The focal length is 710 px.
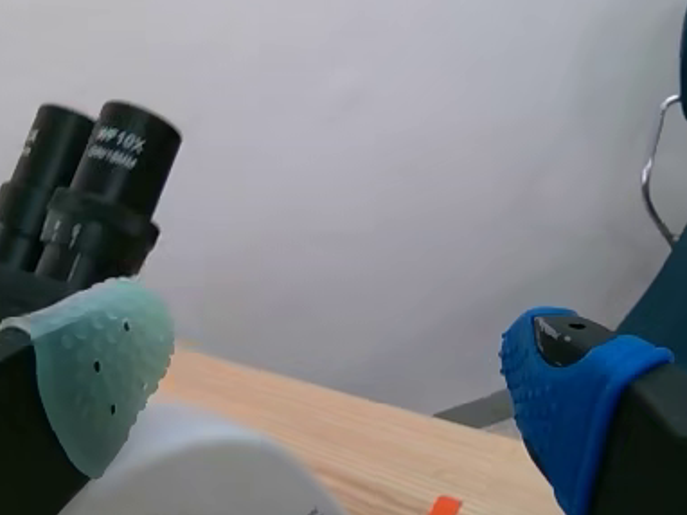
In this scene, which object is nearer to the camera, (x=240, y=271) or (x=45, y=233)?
(x=45, y=233)

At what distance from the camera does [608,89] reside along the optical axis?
1.09 metres

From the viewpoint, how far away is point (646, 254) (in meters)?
1.28

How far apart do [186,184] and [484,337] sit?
628mm

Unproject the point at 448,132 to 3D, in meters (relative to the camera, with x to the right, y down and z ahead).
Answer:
(0.165, -0.194, 1.112)

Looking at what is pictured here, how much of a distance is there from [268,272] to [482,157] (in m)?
0.41

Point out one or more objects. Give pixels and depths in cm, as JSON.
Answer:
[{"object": "eyepiece", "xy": [115, 155], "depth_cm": 23.2}]

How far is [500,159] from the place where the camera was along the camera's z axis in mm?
1147

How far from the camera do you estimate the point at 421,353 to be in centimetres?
135.4

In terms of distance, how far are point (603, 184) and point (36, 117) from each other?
1071 mm

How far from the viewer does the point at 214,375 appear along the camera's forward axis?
716mm

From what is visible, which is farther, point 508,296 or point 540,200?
point 508,296

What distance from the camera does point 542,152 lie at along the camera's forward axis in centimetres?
114.8

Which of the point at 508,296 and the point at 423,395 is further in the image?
the point at 423,395

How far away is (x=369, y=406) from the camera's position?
60.8 cm

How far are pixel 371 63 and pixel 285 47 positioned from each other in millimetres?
126

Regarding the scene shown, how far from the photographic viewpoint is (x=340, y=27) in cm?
101.4

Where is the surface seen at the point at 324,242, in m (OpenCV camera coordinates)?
(-0.031, -0.024, 1.196)
